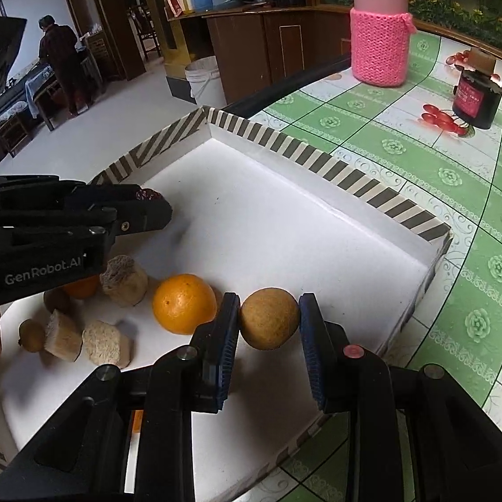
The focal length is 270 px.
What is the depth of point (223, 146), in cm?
23.9
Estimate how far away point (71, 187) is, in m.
0.143
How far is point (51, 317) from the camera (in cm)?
13.5
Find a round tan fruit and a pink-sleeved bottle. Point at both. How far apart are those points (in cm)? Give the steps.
Round tan fruit: pixel (268, 313), depth ≈ 10.8 cm
Pink-sleeved bottle: pixel (382, 22), depth ≈ 22.1 cm
Offset across the image ≈ 29.8 cm
Depth offset = 22.1 - 10.8 = 11.3 cm
Straight-line distance = sqrt(offset across the image^2 + depth offset^2) = sqrt(29.8^2 + 11.3^2) = 31.9 cm
